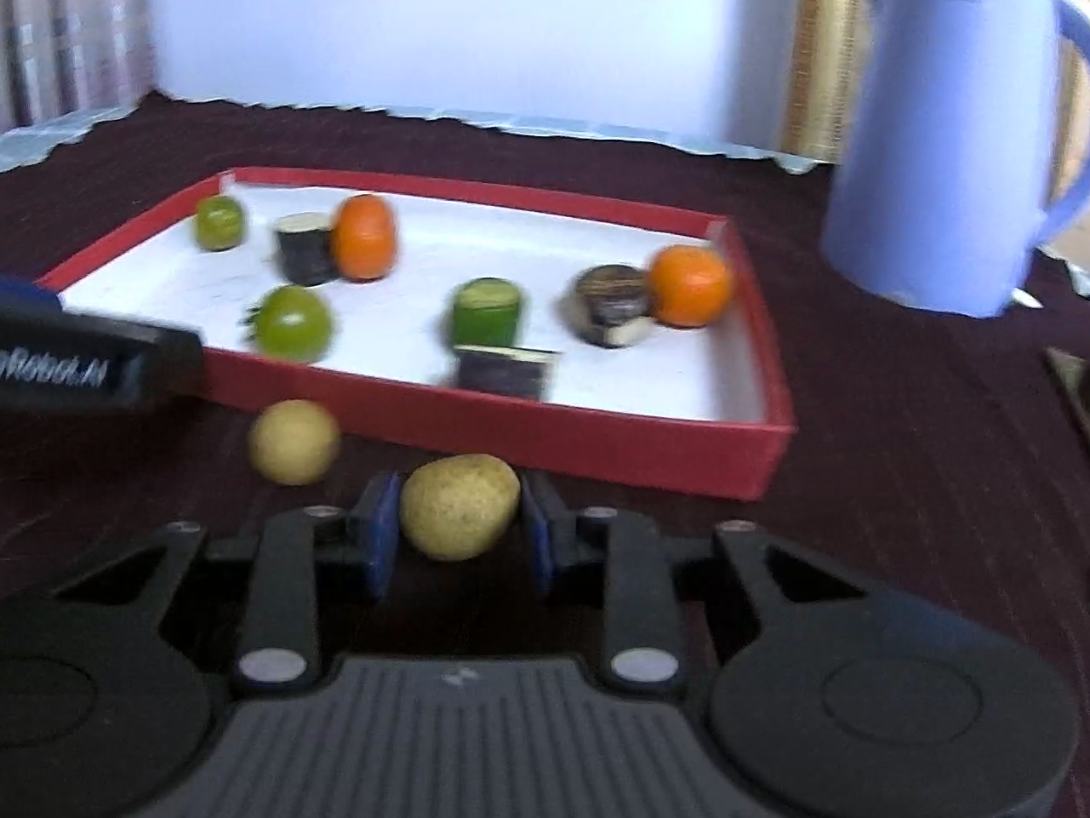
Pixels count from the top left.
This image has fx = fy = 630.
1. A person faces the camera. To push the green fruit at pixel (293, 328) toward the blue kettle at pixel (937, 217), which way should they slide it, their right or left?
left
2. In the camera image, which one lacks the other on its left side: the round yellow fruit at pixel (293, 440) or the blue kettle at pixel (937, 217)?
the round yellow fruit
